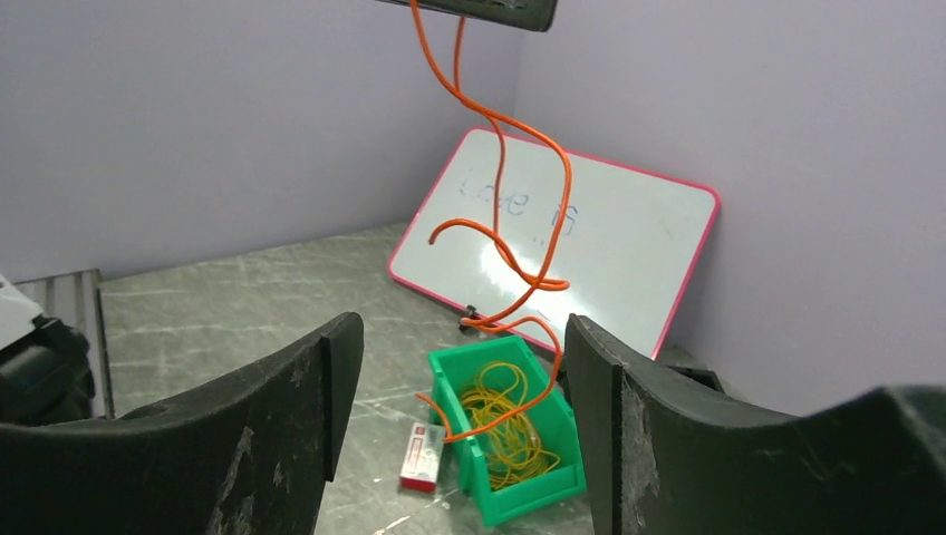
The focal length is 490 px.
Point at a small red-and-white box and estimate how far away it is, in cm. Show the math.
Pixel: (425, 445)
Endpoints: (416, 490), (428, 424)
Apparent span = sqrt((428 - 416)^2 + (490 - 424)^2) = 67 px
Physical span ≈ 7.0 cm
Depth = focal length * physical span / apparent span = 490 * 7.0 / 67 = 51.2 cm
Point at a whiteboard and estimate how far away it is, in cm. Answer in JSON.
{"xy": [642, 214], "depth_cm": 68.4}
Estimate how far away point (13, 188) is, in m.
0.58
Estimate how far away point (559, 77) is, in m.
0.85
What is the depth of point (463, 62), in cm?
85.0
